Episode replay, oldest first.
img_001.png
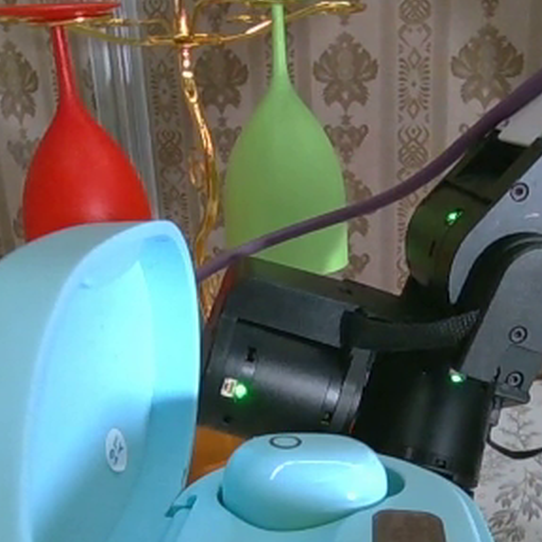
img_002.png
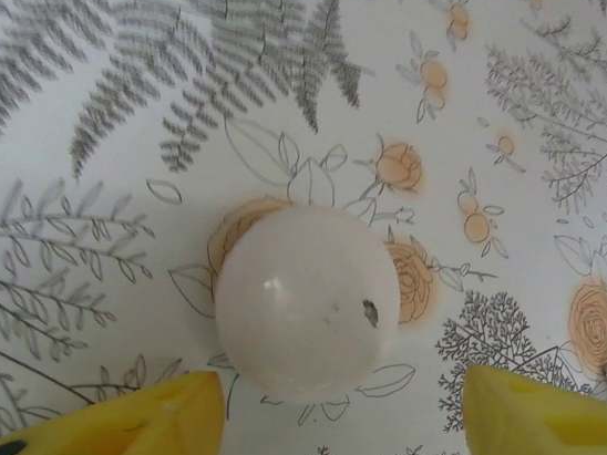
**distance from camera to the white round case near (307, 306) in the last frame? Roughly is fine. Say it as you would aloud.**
Ten centimetres

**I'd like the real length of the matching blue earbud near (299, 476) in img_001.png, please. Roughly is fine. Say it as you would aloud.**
Two centimetres

